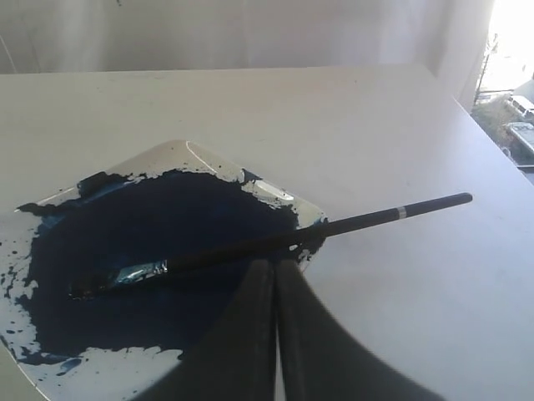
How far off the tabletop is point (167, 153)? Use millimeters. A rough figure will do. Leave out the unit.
19
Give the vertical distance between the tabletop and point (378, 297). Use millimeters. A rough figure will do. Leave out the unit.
0
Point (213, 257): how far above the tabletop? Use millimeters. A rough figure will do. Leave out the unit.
18
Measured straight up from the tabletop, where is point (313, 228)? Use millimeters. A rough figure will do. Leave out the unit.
22
